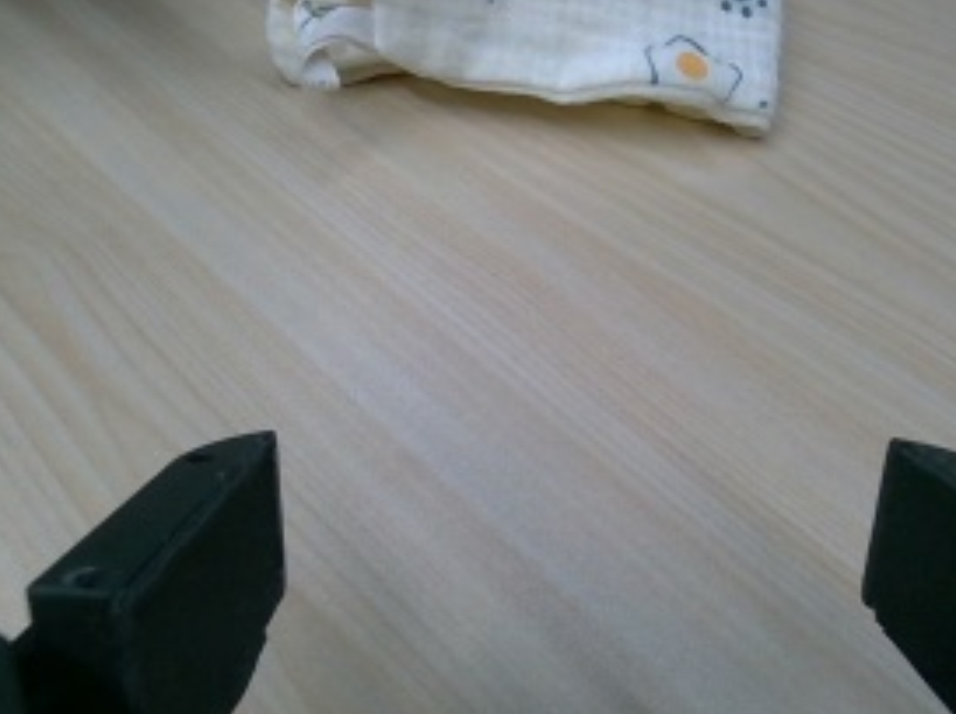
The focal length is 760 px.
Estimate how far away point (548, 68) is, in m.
0.224
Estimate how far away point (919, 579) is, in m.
0.081
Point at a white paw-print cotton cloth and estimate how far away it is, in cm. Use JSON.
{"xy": [677, 54], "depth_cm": 22.2}
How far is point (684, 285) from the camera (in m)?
0.193
